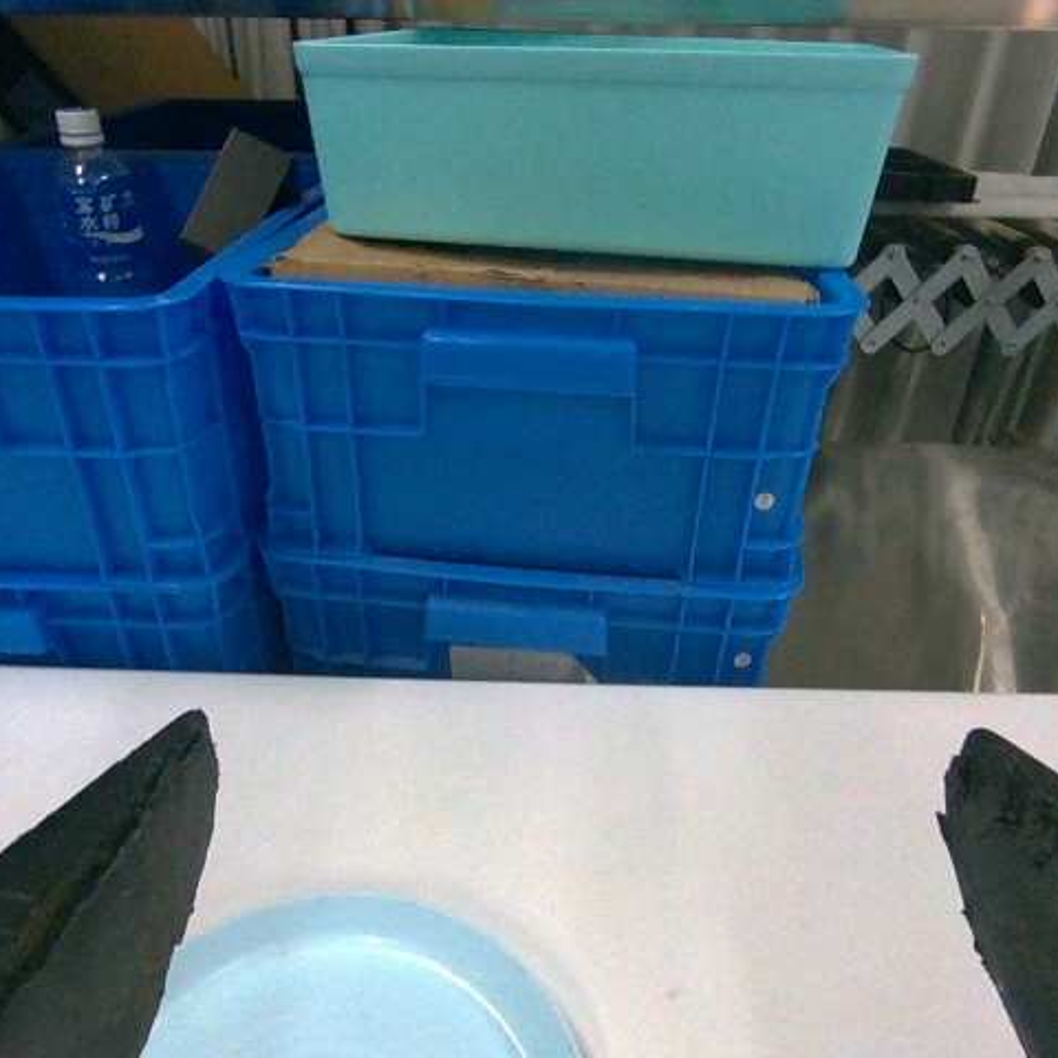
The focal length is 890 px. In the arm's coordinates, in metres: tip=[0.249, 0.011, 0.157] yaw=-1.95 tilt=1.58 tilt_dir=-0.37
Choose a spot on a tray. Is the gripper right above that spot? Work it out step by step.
Tray: at (358, 984)
Where the gripper would land: below the image
Gap right in the image ~ -0.067 m
Gap up in the image ~ 0.133 m
Image right, in the arm's axes = (cos(yaw), sin(yaw)) = (cos(-1.95), sin(-1.95)) = (-0.370, -0.929)
Image up, in the arm's axes = (-sin(yaw), cos(yaw)) = (0.929, -0.370)
Move = gap right * image right + gap up * image up = -0.067 * (-0.370, -0.929) + 0.133 * (0.929, -0.370) = (0.148, 0.013) m
Target = tip + move = (0.249, 0.011) + (0.148, 0.013) = (0.397, 0.024) m
Length of the move = sqrt(0.148**2 + 0.013**2) = 0.149 m
Lined up (within 0.02 m)? 0.149 >= 0.02, so no
